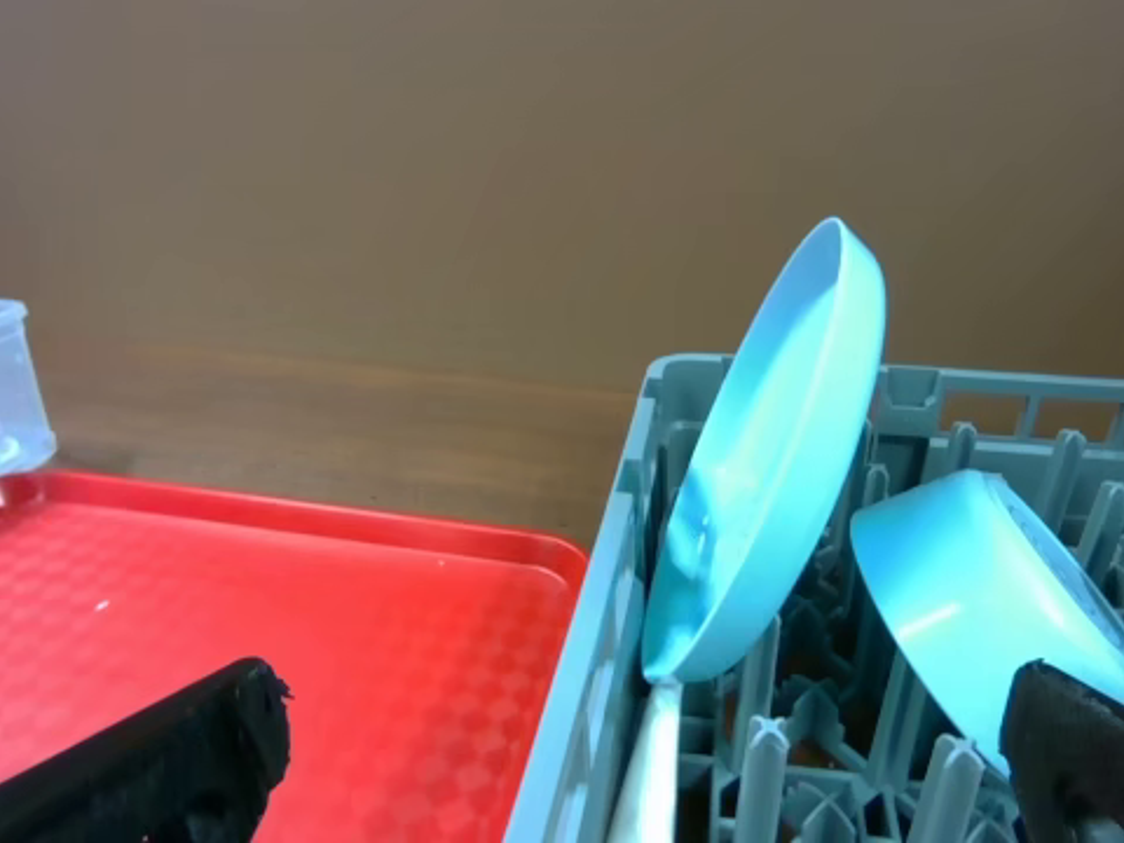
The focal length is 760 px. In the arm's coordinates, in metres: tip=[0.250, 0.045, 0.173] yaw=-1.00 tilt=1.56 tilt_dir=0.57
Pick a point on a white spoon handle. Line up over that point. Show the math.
White spoon handle: pixel (656, 750)
Where the gripper would land: below the image
Gap right in the image: about 0.007 m
Gap up in the image: about 0.115 m
Image right, in the arm's axes = (cos(yaw), sin(yaw)) = (cos(-1.00), sin(-1.00)) = (0.540, -0.841)
Image up, in the arm's axes = (-sin(yaw), cos(yaw)) = (0.841, 0.540)
Move = gap right * image right + gap up * image up = 0.007 * (0.540, -0.841) + 0.115 * (0.841, 0.540) = (0.100, 0.056) m
Target = tip + move = (0.250, 0.045) + (0.100, 0.056) = (0.350, 0.101) m
Distance to move = sqrt(0.100^2 + 0.056^2) = 0.115 m
Lined up before the move (within 0.02 m)? 0.115 >= 0.02, so no
